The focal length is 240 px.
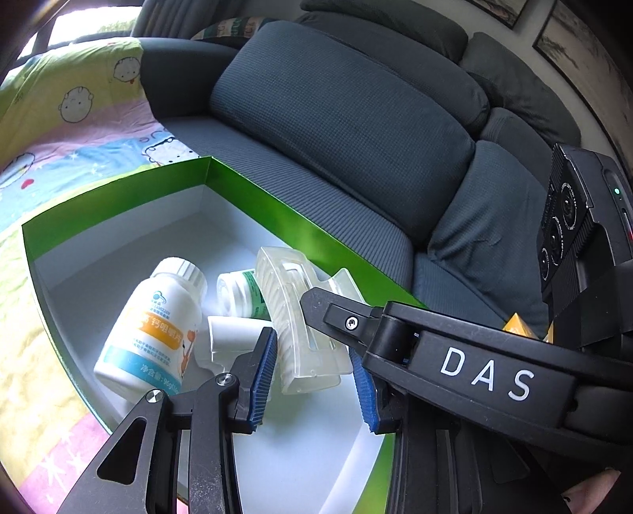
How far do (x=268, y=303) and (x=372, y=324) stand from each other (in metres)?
0.07

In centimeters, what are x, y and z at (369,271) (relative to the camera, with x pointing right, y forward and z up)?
(4.7, 20.1, 0.0)

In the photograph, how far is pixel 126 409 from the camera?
0.324 feet

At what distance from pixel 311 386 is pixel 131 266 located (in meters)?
0.18

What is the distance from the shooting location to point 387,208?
1.657ft

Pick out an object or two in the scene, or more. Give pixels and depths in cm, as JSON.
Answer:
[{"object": "dark grey sofa", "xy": [356, 119], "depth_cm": 44.2}, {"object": "open green box", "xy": [277, 206], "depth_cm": 21.0}, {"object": "green label", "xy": [241, 293], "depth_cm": 16.7}, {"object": "orange label", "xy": [154, 328], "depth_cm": 10.6}]

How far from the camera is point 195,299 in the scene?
0.14 m

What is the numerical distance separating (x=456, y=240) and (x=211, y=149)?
56.0 centimetres

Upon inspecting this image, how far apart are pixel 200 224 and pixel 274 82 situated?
0.43 metres

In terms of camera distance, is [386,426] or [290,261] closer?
[386,426]

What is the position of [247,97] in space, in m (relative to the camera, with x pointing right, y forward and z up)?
(-0.155, 0.453, 0.408)

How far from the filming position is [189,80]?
0.41 m

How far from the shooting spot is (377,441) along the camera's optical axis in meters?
0.16

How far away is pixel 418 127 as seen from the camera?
1.431 ft

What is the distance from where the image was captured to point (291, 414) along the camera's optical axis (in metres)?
0.15

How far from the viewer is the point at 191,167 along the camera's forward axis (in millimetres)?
202

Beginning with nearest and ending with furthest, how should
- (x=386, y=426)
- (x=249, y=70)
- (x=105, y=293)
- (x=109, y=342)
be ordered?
(x=386, y=426), (x=109, y=342), (x=105, y=293), (x=249, y=70)

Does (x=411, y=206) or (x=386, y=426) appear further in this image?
(x=411, y=206)
